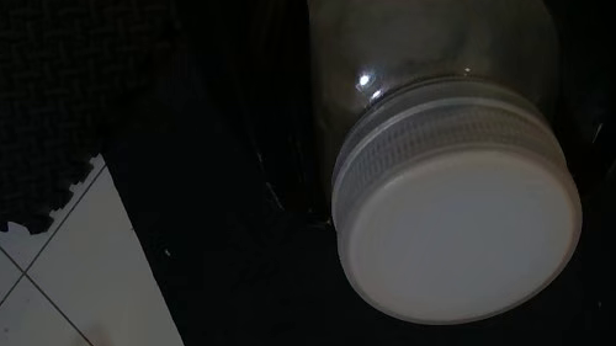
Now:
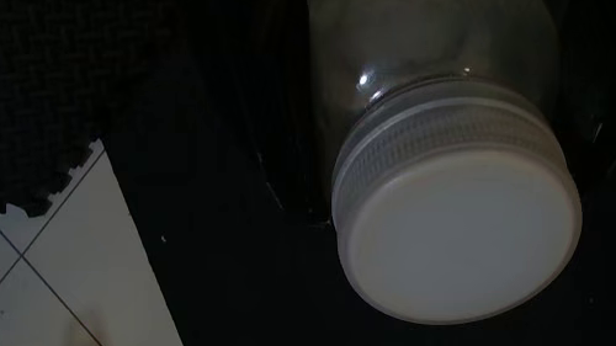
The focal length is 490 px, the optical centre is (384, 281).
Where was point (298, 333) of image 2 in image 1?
[306, 343]
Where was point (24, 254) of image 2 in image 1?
[26, 271]
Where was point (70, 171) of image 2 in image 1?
[71, 187]
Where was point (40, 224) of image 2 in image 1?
[42, 241]
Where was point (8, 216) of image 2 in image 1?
[9, 233]
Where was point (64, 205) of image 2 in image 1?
[66, 220]
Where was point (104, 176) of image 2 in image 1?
[105, 191]
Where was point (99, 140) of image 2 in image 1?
[99, 156]
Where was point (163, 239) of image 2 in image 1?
[167, 253]
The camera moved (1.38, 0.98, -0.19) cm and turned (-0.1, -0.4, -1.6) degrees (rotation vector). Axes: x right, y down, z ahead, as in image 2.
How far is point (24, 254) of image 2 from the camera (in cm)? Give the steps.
In image 1: (26, 271)
Lens distortion: small
Without the rotation = (26, 271) rotated by (0.1, 0.4, 1.6) degrees = (32, 260)
Disparity in x = 32 − 24 = 8 px, too small to triangulate
Estimated depth ≈ 80.0 cm
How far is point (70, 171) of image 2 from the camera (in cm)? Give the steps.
In image 1: (71, 187)
Lens distortion: small
Without the rotation = (71, 187) rotated by (0.1, 0.4, 1.6) degrees = (78, 178)
Disparity in x = 78 − 70 = 8 px, too small to triangulate
Estimated depth ≈ 77.3 cm
